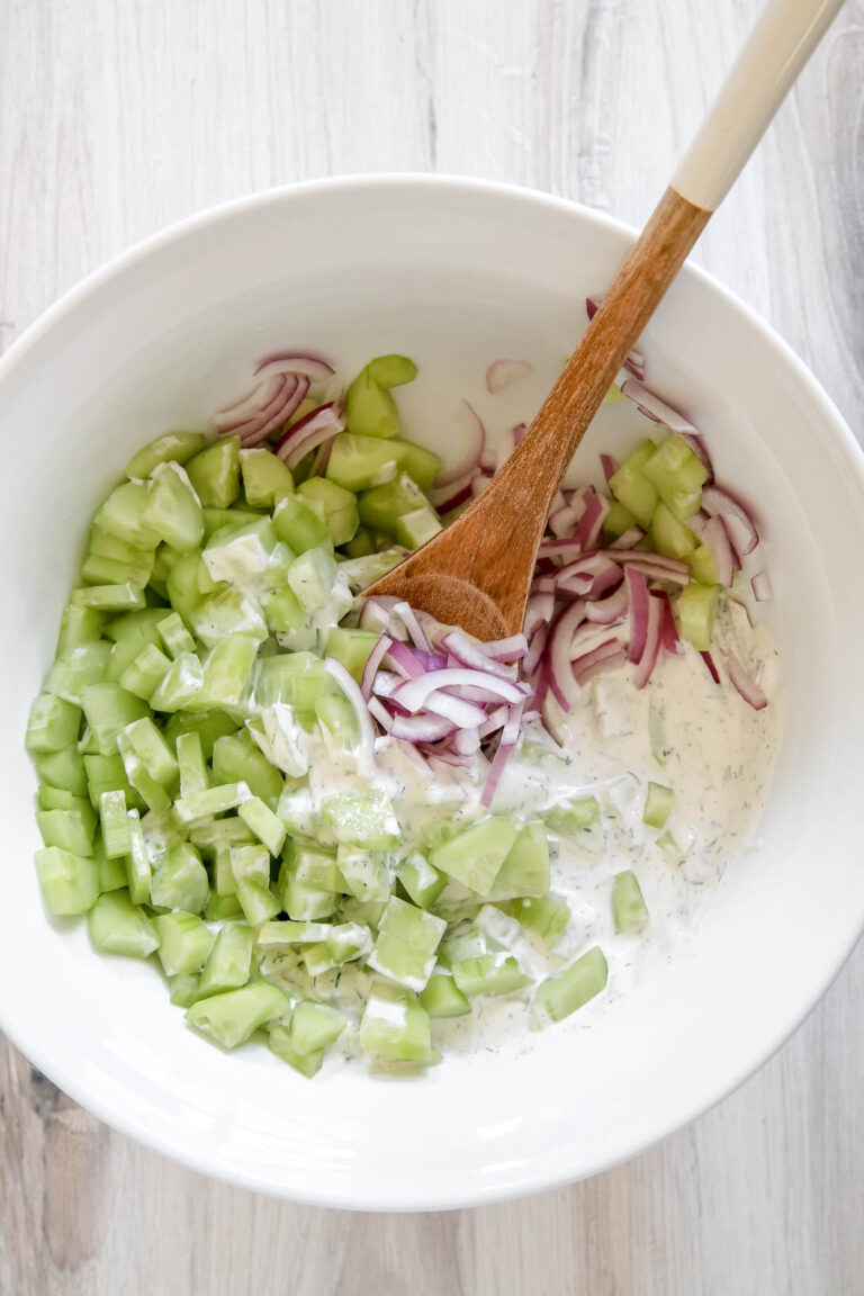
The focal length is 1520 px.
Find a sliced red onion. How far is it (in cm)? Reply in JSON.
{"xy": [453, 680], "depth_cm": 46.6}
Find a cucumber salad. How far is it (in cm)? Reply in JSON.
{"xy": [394, 723], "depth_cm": 46.4}
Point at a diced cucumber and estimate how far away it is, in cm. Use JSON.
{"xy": [237, 1013], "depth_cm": 44.9}
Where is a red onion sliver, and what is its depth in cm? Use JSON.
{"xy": [359, 713], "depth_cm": 46.2}
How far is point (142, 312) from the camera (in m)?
0.43
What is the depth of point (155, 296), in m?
0.43
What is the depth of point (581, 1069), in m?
0.46
